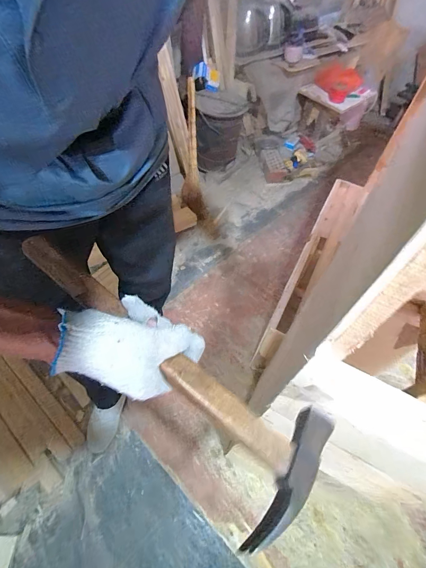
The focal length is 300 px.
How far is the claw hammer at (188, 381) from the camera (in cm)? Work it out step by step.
Edge pixels: (33, 239), (261, 551)
True span parallel to the image plane ~ 38.7 cm
Apparent span = sqrt((261 - 33)**2 + (551 - 239)**2) = 386 px
Depth = focal length * true span / apparent span = 300 * 38.7 / 386 = 30.1 cm
